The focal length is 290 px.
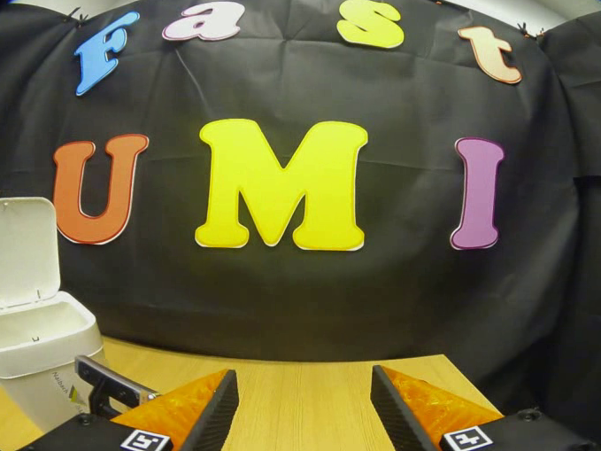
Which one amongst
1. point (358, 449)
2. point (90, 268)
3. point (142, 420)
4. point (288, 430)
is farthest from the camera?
point (90, 268)

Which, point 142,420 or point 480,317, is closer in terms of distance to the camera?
point 142,420

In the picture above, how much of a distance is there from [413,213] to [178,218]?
1.788 feet

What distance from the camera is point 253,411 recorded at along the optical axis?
1.508 feet

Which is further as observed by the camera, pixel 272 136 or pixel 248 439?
pixel 272 136

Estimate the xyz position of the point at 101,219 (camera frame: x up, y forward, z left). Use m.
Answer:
(0.029, 0.602, 0.513)

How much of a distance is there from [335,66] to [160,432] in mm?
794

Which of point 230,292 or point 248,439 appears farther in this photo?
point 230,292

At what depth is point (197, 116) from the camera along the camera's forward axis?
61.3cm

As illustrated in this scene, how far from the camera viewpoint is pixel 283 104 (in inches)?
24.40

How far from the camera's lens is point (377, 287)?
0.635 m

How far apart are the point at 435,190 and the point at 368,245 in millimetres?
224

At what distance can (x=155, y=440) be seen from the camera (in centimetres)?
5.8

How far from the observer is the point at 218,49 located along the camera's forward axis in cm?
61.3

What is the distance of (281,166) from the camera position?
623 millimetres

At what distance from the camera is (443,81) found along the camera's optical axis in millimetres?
612

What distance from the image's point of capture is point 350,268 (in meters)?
0.626

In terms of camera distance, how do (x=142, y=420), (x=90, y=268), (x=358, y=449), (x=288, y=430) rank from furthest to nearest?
1. (x=90, y=268)
2. (x=288, y=430)
3. (x=358, y=449)
4. (x=142, y=420)

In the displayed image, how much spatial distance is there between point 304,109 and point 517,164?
60.0 cm

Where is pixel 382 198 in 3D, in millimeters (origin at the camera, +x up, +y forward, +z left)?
(72, 622, -186)

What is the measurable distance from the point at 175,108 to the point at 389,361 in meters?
0.943

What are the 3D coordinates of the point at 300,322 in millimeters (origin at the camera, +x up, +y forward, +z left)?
(-263, 646, 1)

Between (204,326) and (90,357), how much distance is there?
0.376 meters
